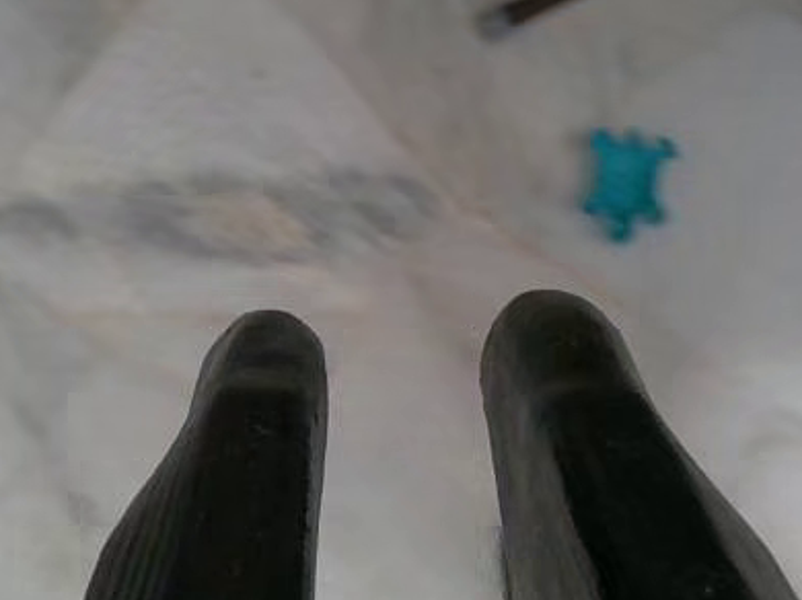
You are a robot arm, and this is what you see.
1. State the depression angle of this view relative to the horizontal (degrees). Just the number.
81
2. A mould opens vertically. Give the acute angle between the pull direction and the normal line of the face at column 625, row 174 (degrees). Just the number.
7
